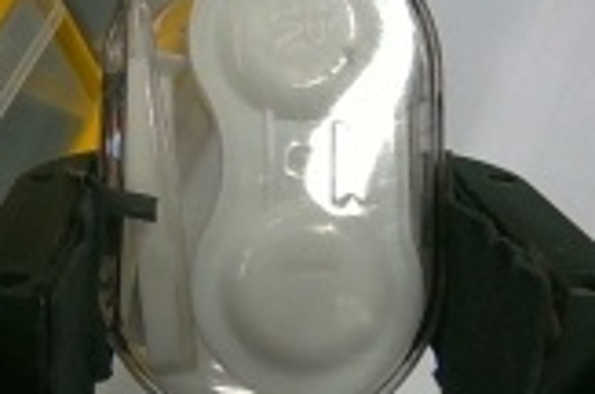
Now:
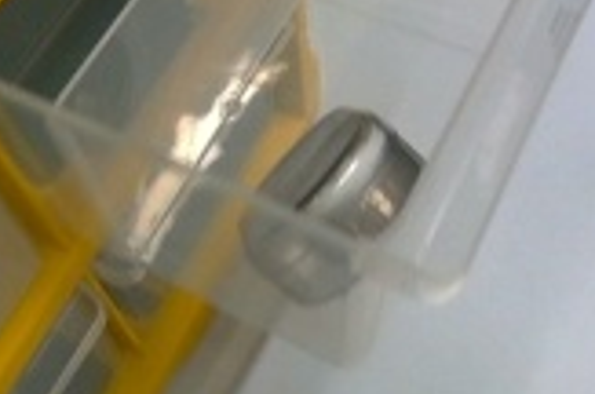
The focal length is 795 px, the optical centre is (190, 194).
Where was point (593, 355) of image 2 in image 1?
[546, 68]
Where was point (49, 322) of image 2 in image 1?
[5, 5]
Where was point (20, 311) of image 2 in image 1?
out of view
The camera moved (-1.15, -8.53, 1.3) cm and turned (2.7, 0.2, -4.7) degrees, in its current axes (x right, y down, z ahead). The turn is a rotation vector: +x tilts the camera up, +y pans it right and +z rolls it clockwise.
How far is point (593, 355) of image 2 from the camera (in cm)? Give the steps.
In image 1: (546, 68)
Lens distortion: small
Without the rotation = (546, 68) rotated by (-2.7, -0.2, 4.7) degrees = (548, 135)
Shift in y = 135 - 355 = -220 px
Pixels from centre = 135 - 194 = -59 px
Depth = (focal length * move down - pixels from centre * move ahead) / shift = (795 * (-8.53) - (-59) * 1.3) / (-220) = (-6781.35 - (-76.7)) / (-220) = -6704.65 / (-220) = 30.5 cm
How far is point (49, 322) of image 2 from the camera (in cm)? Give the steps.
In image 1: (5, 5)
Lens distortion: small
Without the rotation = (5, 5) rotated by (-2.7, -0.2, 4.7) degrees = (18, 30)
Shift in y = 30 - 322 = -292 px
Pixels from centre = 30 - 194 = -164 px
Depth = (focal length * move down - pixels from centre * move ahead) / shift = (795 * (-8.53) - (-164) * 1.3) / (-292) = (-6781.35 - (-213.2)) / (-292) = -6568.15 / (-292) = 22.5 cm
